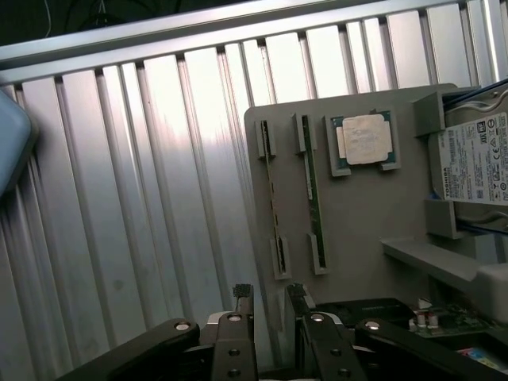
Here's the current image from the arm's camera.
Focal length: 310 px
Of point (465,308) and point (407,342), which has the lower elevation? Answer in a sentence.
It's point (465,308).
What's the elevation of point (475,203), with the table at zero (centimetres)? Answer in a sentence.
It's 6.9 centimeters up.
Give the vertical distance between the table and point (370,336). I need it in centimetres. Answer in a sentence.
Its height is 21.2 centimeters.
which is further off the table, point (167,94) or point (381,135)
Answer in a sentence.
It's point (381,135).
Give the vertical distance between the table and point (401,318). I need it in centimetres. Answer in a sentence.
It's 7.7 centimeters up.
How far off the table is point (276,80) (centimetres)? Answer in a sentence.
It's 0.0 centimeters up.
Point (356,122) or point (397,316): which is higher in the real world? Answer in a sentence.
Point (397,316) is higher.
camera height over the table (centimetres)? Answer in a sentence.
It's 30.4 centimeters up.
